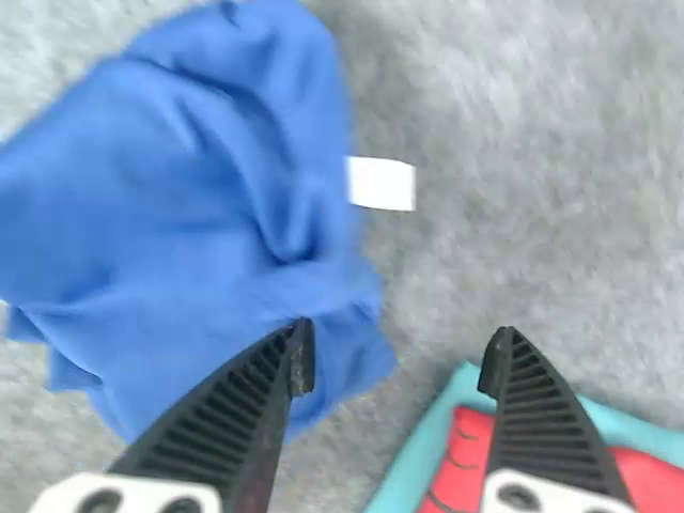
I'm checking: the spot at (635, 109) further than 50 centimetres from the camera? No
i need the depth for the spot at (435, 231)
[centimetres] 22.0 centimetres
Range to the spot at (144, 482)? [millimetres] 73 millimetres
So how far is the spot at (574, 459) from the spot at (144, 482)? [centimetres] 7.1 centimetres
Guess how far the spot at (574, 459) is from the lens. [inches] 3.3 inches
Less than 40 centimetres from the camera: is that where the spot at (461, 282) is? Yes
